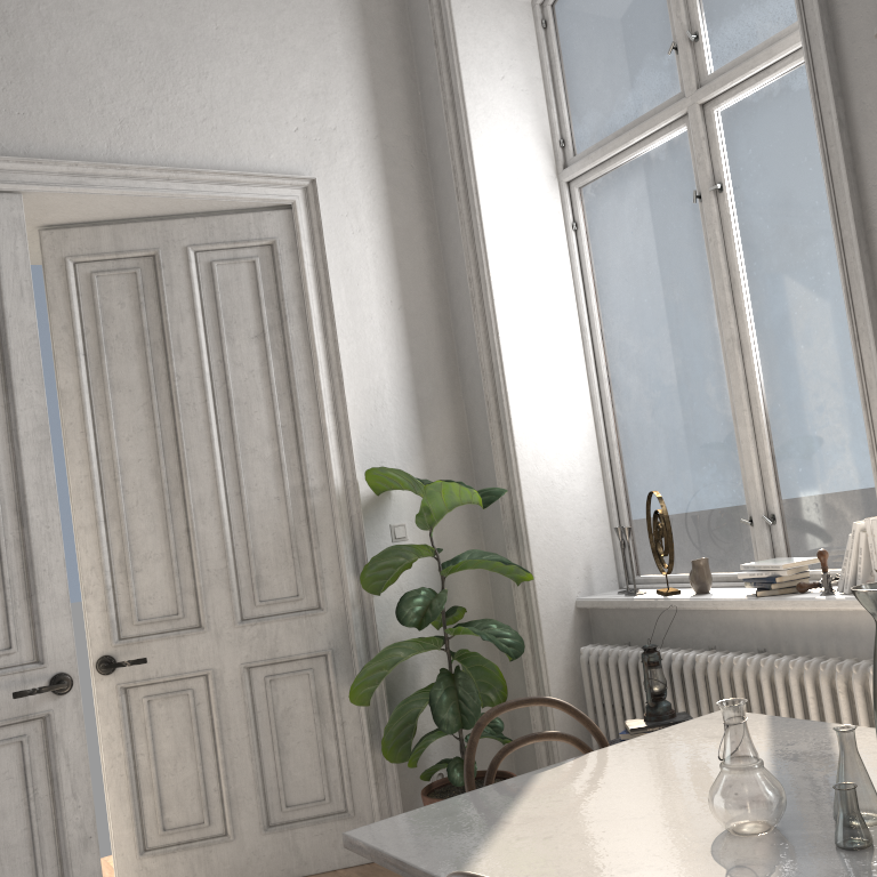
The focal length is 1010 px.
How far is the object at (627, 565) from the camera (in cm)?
442.9
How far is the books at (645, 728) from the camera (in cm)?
346.2
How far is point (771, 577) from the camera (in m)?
3.671
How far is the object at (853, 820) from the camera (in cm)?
161.7
